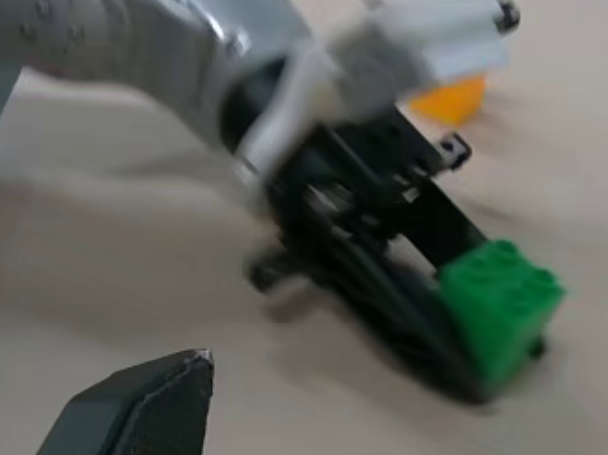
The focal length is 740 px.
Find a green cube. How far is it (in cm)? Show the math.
Position in the image: (500, 301)
Edge pixels: (476, 250), (532, 349)
Size in the image = sqrt((532 - 476)**2 + (349 - 250)**2) = 114 px
Real size ~ 3.8 cm
Depth = focal length * real size / size in the image = 740 * 3.8 / 114 = 24.7 cm
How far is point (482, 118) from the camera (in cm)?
39.7
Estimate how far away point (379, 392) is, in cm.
24.6
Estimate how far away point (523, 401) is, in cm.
25.0
